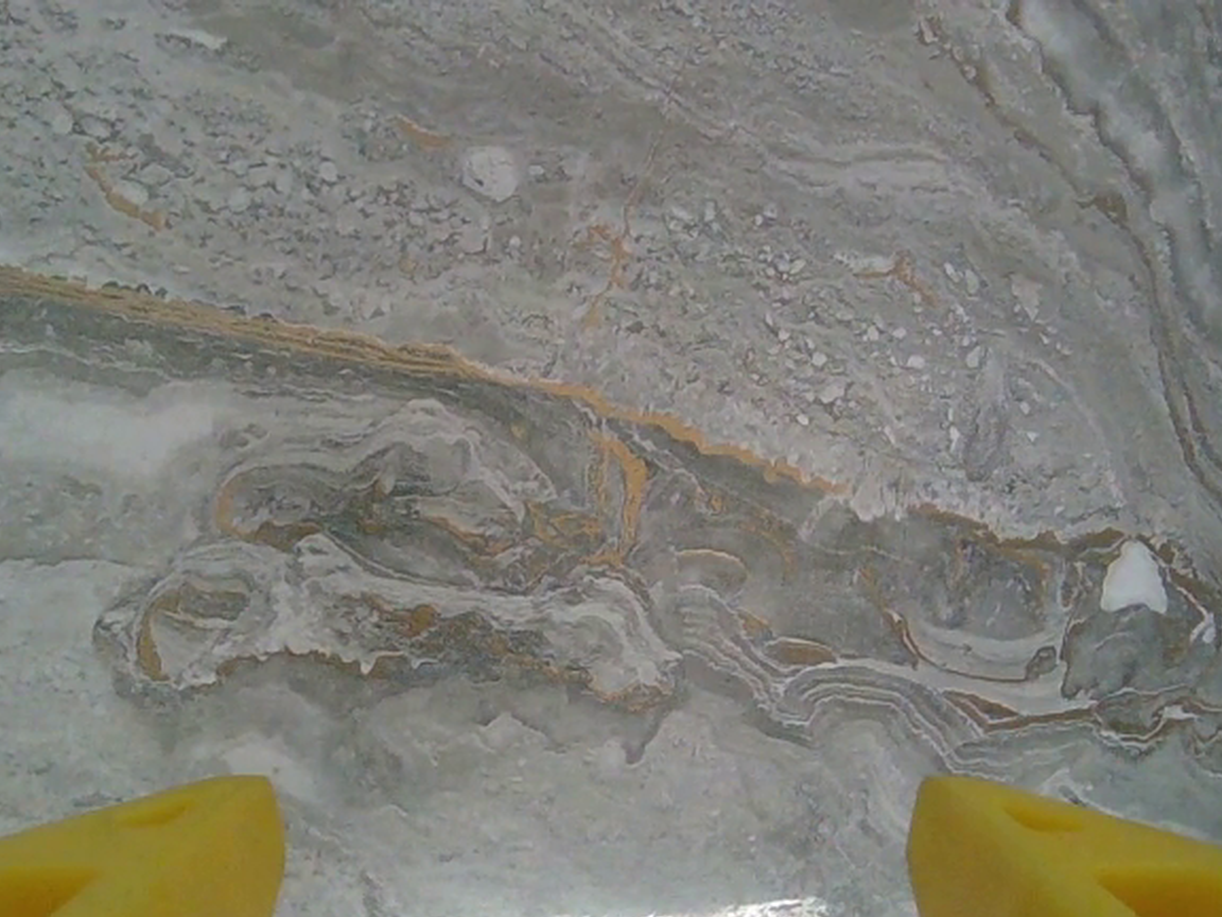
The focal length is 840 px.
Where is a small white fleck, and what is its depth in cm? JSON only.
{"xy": [1131, 578], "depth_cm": 20.3}
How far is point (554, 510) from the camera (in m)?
0.16
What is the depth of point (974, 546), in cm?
19.0
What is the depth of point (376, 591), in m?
0.15
